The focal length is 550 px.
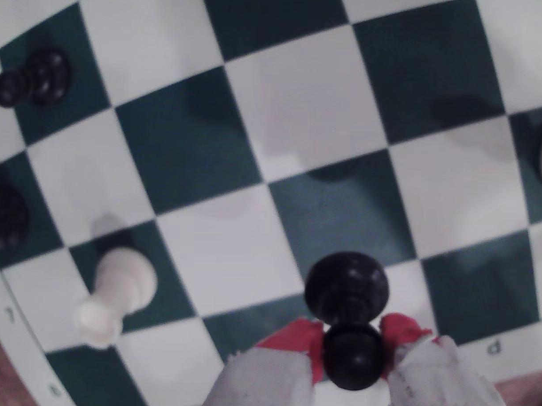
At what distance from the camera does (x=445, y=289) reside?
167mm

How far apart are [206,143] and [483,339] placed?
0.368ft

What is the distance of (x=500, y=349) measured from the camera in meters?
0.172

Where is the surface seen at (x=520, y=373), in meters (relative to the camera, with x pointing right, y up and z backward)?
(0.090, -0.062, -0.175)

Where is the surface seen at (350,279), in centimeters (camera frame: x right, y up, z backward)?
(1.6, -1.6, -11.1)

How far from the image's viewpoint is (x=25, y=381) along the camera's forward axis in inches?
7.82

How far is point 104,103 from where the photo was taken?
6.13 inches

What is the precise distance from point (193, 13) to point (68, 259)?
0.302 ft

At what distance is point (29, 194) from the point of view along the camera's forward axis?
0.552 ft

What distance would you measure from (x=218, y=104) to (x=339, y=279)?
67mm

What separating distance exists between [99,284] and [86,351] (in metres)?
0.048

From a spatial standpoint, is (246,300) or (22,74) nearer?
(22,74)

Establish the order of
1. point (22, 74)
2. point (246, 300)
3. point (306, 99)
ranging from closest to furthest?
point (22, 74)
point (306, 99)
point (246, 300)

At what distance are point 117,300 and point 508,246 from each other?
121 millimetres

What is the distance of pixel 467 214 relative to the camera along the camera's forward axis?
157 mm

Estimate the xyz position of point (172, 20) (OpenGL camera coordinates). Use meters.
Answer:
(-0.029, 0.052, -0.145)

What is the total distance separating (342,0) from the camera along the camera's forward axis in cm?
14.0

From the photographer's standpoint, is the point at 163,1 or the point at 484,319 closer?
the point at 163,1

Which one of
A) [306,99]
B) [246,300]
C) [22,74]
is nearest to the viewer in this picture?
[22,74]

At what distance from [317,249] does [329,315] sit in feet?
0.190

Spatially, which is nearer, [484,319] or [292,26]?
[292,26]

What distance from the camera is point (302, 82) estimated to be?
149 mm

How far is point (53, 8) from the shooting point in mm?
146
